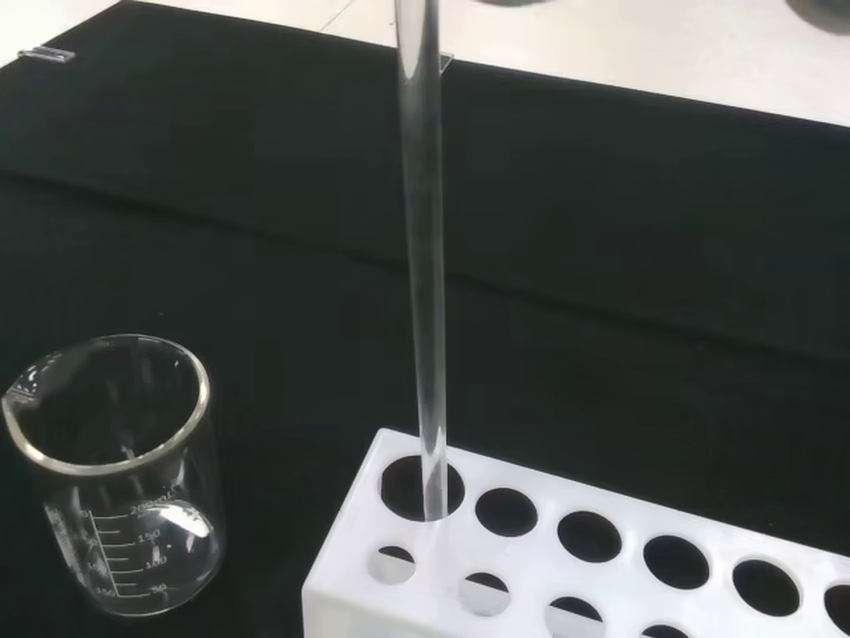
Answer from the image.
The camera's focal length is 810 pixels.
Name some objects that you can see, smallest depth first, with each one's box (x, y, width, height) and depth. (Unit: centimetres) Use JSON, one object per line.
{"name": "white test tube rack", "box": [303, 429, 547, 209], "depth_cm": 26.4}
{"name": "glass beaker", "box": [1, 335, 223, 282], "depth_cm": 33.3}

